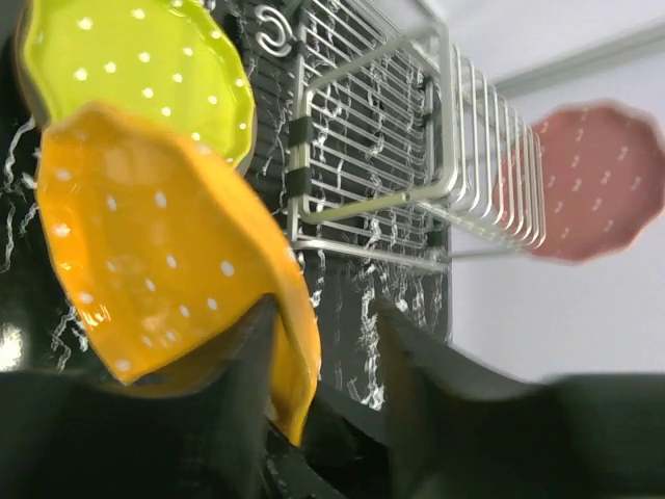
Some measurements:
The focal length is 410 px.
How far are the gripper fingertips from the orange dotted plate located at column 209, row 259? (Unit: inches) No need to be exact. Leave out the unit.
2
